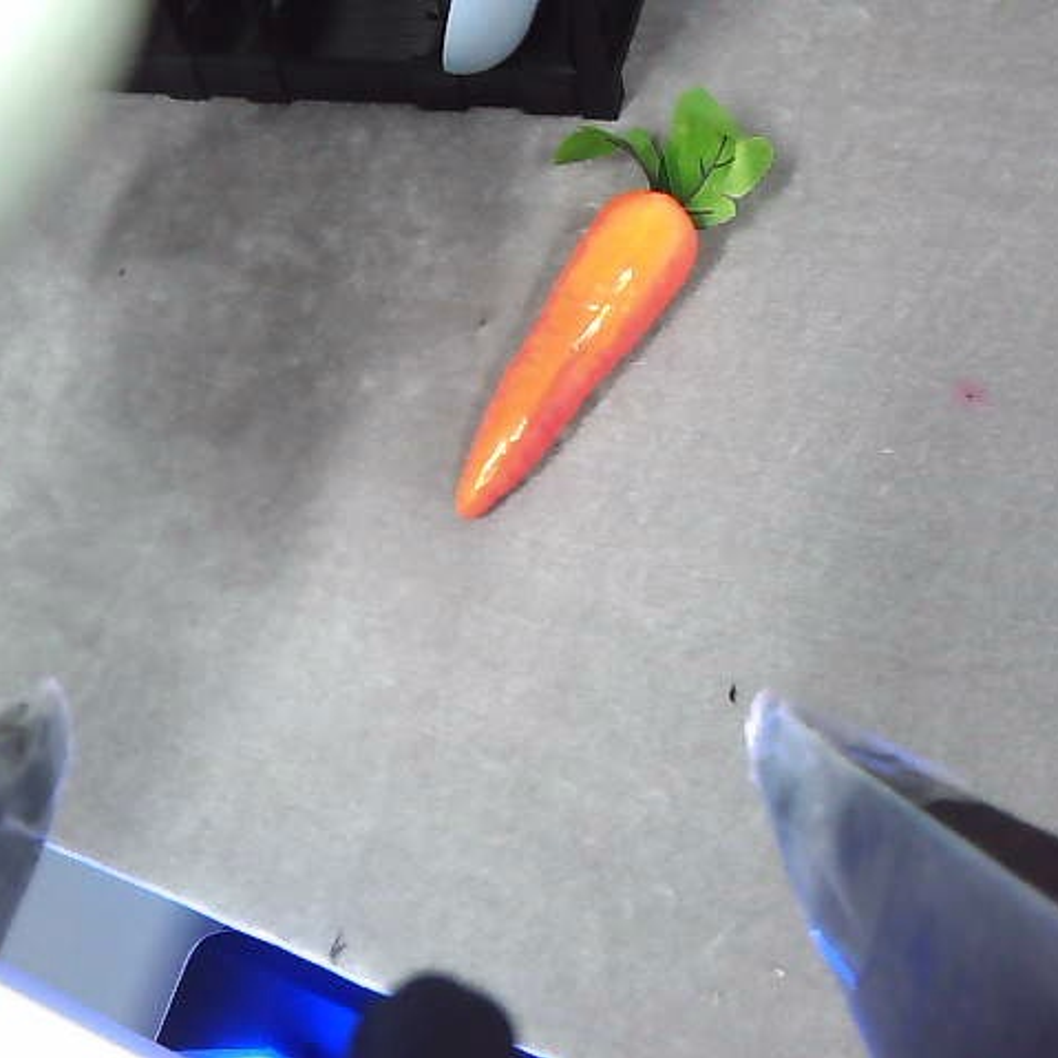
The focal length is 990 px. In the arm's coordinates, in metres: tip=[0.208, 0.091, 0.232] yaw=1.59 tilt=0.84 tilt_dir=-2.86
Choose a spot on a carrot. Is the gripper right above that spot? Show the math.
Carrot: at (632, 259)
Spot straight below the gripper: (600, 877)
Offset right in the picture ≈ 0.032 m
Offset up in the picture ≈ 0.209 m
Picture right, in the arm's axes = (cos(yaw), sin(yaw)) = (cos(1.59), sin(1.59)) = (-0.019, 1.000)
Picture up, in the arm's axes = (-sin(yaw), cos(yaw)) = (-1.000, -0.019)
Move = offset right · picture right + offset up · picture up = 0.032 · (-0.019, 1.000) + 0.209 · (-1.000, -0.019) = (-0.210, 0.028) m
Target = tip + move = (0.208, 0.091) + (-0.210, 0.028) = (-0.002, 0.119) m
Distance to move = √((-0.210)² + 0.028²) = 0.212 m
Lined up (within 0.02 m)? 0.212 ≥ 0.02, so no
